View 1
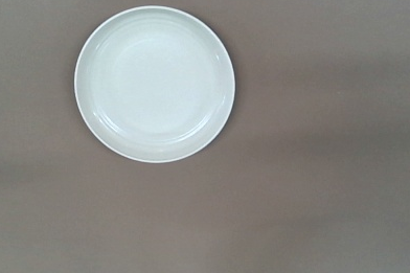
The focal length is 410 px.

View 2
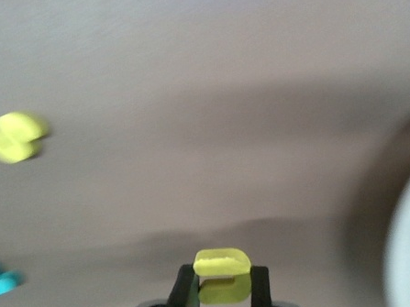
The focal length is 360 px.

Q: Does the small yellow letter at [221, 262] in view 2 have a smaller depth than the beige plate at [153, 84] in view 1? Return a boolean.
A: True
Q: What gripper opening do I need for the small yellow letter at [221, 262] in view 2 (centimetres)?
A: 2.3 cm.
